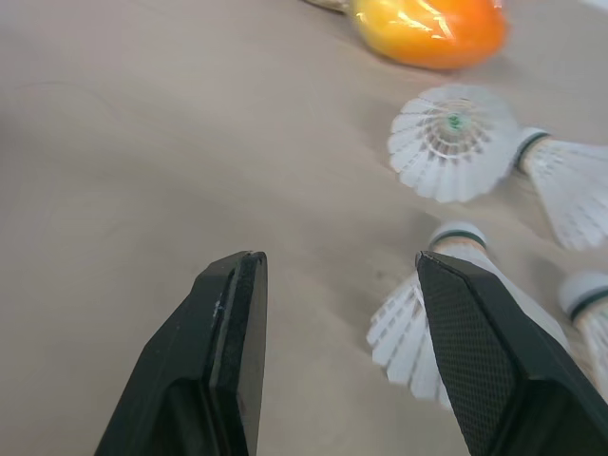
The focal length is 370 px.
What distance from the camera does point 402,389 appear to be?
0.128 meters

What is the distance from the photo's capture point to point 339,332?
0.465 ft

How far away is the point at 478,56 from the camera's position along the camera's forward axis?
0.263 meters

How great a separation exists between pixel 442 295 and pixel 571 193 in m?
0.152

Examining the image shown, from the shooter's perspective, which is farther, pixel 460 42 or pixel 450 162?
pixel 460 42

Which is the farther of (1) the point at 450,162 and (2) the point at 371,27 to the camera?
(2) the point at 371,27

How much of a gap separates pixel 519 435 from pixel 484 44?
0.269 meters

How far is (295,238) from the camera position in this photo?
0.546 ft

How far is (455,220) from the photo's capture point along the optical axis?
18.9 cm

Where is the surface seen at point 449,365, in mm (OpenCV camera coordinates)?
(31, 30, 81)

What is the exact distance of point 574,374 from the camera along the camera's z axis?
2.30 inches

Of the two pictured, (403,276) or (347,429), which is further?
(403,276)

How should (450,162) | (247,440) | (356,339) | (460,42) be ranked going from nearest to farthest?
(247,440), (356,339), (450,162), (460,42)

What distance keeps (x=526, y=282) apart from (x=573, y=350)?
3.3 cm

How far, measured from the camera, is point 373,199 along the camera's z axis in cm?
19.2

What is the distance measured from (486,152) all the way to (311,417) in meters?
0.151

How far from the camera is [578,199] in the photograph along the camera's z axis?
18.9cm

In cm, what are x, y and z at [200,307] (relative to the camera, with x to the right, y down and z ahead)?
(-1.9, 1.4, 6.8)

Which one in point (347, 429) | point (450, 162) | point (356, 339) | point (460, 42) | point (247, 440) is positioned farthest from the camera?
point (460, 42)

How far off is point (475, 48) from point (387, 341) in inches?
8.75

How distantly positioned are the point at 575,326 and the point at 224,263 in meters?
0.155

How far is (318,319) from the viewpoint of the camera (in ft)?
0.471

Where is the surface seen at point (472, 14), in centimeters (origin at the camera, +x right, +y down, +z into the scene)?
(11.0, -14.3, 24.5)
